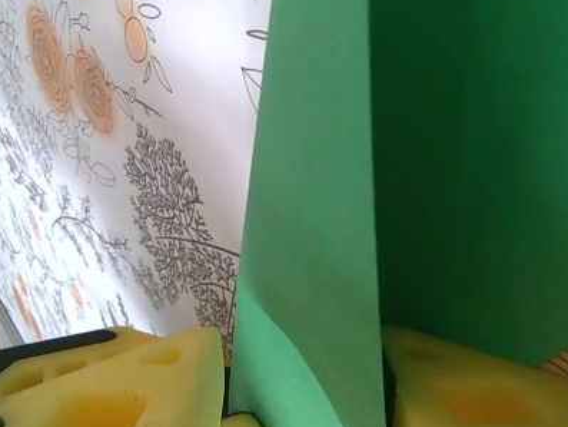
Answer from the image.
Which way is the green sheet @ (505, 33) from the hand, and how far along each of the hand's axes? (Unit: cm) 2.2 cm right; 5.6 cm up; 1.1 cm back
